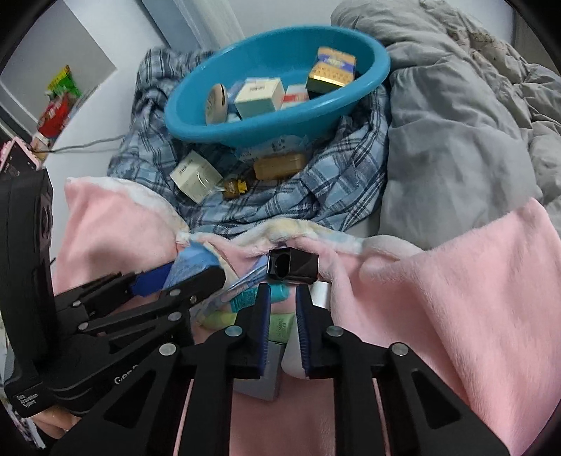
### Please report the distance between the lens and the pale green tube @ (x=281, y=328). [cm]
Around 19.7 cm

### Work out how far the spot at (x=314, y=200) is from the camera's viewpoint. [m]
Around 0.220 m

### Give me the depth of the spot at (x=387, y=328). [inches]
Around 5.0 in

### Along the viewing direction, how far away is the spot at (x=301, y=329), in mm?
Around 84 mm

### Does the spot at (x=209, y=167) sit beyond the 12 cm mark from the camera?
Yes

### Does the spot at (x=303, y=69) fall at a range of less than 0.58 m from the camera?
Yes

